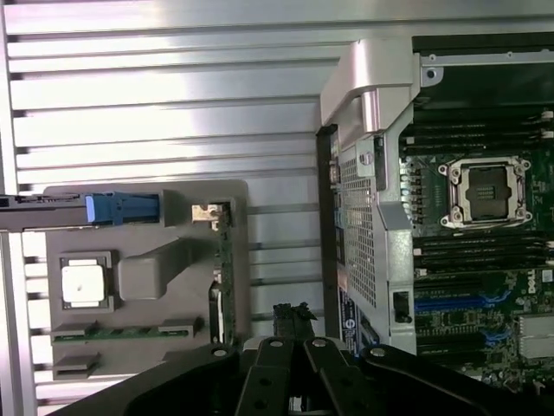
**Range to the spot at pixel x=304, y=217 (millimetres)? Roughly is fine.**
about 379 mm

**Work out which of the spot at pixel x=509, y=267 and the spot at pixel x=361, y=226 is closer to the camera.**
the spot at pixel x=361, y=226

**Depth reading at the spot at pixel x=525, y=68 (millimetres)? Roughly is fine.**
about 225 mm

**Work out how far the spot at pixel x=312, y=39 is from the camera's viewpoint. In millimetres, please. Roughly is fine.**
about 372 mm

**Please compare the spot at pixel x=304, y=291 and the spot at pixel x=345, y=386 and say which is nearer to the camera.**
the spot at pixel x=345, y=386

